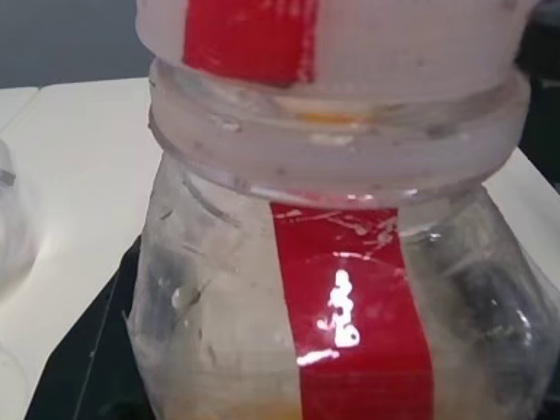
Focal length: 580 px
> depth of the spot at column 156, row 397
59 millimetres.
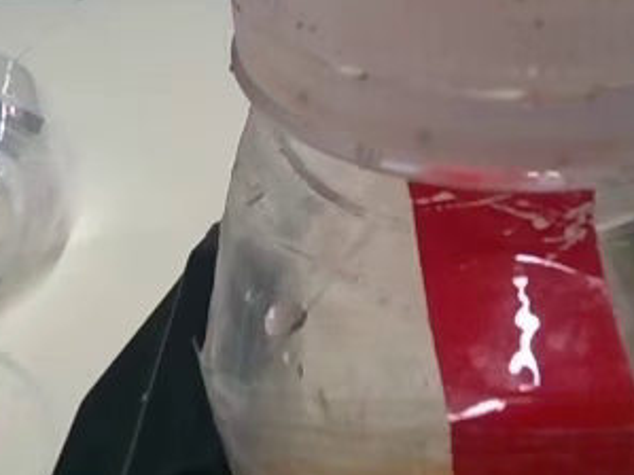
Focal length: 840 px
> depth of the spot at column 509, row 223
57 millimetres.
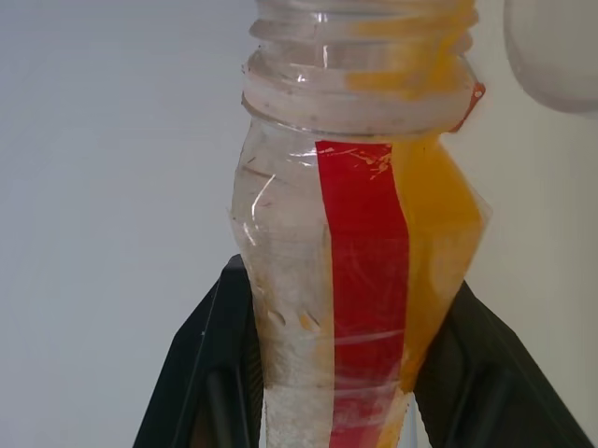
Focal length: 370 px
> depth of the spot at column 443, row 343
66 millimetres.
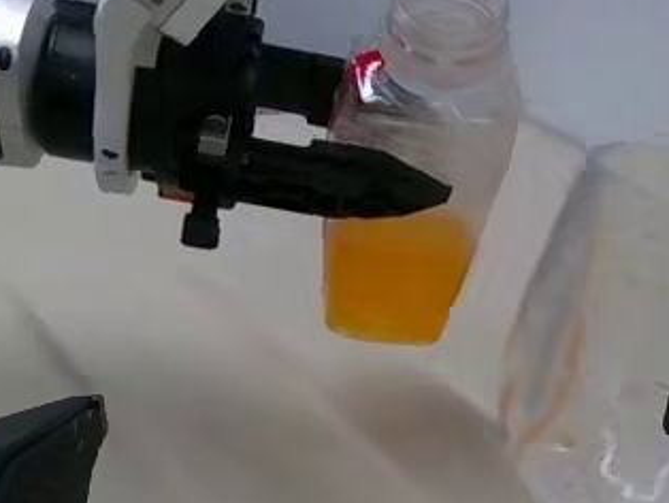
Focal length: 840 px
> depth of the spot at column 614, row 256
168 millimetres.
